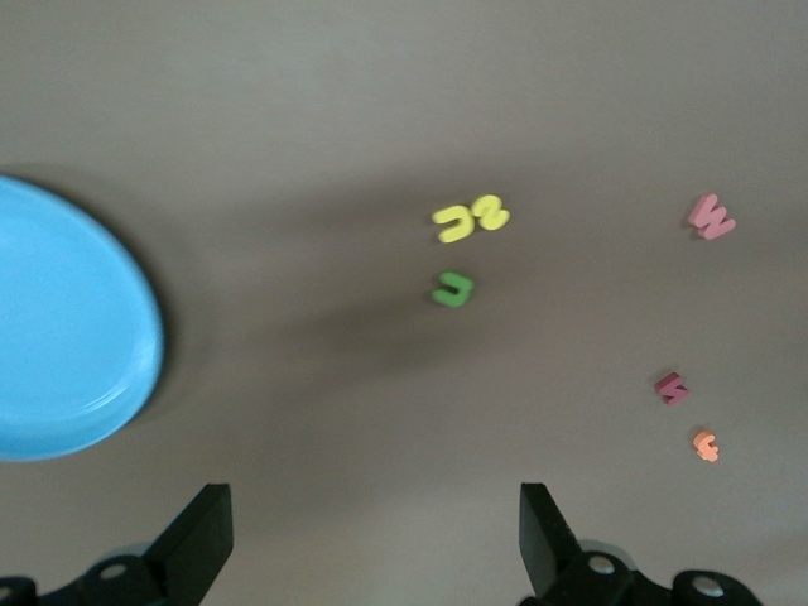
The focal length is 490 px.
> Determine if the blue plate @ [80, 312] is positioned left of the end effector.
yes
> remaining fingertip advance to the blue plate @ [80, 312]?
6.7 inches from the fingertips.
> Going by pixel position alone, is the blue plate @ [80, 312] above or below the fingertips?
In the photo, the blue plate @ [80, 312] is above the fingertips.
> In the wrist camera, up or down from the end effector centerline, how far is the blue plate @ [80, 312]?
Should be 1.8 inches up.
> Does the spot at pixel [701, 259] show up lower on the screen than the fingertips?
No.
